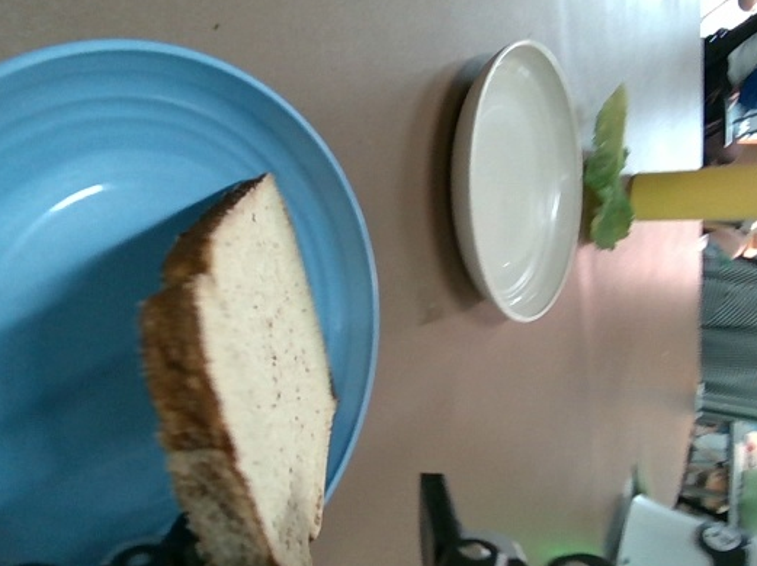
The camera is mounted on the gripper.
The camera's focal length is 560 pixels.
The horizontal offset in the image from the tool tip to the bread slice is 15 mm left.
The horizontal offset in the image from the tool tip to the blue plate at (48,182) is 88 mm left.
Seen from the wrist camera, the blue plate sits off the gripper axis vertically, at 95 mm up.
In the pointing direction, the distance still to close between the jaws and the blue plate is 18 mm.
